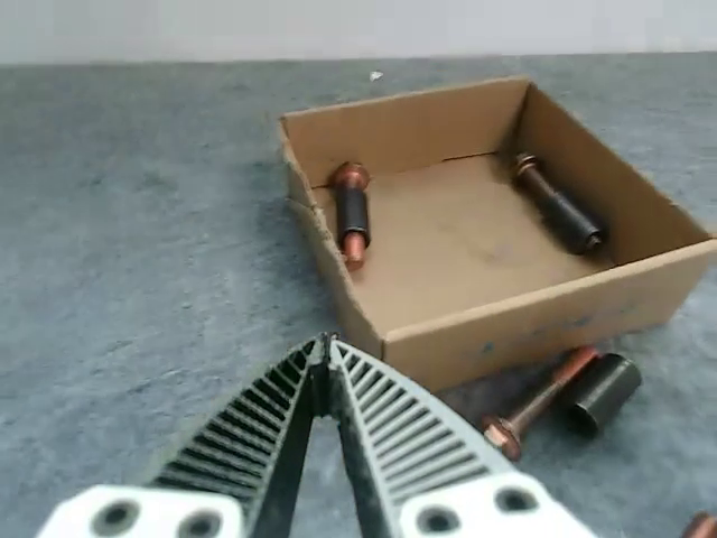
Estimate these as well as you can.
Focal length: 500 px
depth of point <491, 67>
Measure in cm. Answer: The depth of point <491, 67> is 40.7 cm.
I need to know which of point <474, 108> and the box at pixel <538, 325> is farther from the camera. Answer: When point <474, 108> and the box at pixel <538, 325> are compared by camera distance, the farther is point <474, 108>.
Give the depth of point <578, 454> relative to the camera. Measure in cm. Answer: Point <578, 454> lies at roughly 19.8 cm from the camera.
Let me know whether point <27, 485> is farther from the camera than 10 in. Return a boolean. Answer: false
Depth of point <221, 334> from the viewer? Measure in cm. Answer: In this image, the depth of point <221, 334> is roughly 23.6 cm.
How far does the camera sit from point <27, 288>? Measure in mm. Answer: Measured from the camera, point <27, 288> is 255 mm away.
